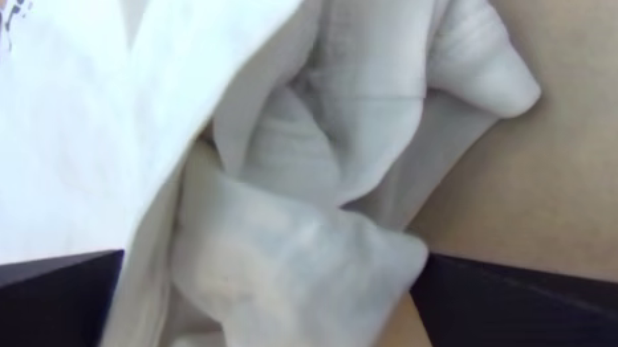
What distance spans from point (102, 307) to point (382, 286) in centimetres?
5.7

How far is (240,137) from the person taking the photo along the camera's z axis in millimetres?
89

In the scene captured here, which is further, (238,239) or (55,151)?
(55,151)

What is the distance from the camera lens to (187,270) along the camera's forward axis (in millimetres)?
90

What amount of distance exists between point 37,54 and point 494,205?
16.6cm

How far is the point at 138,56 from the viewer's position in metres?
0.11

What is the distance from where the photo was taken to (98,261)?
0.268 feet

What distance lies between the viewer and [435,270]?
0.09m

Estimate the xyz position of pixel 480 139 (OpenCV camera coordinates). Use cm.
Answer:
(5.4, -1.0, 13.5)

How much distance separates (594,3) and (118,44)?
143mm

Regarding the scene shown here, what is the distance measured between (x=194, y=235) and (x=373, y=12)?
0.06 metres

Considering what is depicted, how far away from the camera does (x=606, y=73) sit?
11.5 centimetres

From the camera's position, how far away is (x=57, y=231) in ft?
0.48

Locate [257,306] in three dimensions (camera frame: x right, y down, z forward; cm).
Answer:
(-0.9, 2.6, 8.4)

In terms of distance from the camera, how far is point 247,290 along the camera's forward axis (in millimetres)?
85

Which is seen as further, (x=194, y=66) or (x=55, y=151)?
(x=55, y=151)

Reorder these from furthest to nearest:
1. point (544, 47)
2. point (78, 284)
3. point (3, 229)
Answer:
point (3, 229) → point (544, 47) → point (78, 284)

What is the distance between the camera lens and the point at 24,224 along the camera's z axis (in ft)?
0.53

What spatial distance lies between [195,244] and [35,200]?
106mm

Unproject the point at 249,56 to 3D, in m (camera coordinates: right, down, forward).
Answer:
(-0.011, -0.022, 0.083)

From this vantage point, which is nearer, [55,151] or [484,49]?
[484,49]

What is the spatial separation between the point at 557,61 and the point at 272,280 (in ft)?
0.35

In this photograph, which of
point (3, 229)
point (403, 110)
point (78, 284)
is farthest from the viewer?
point (3, 229)
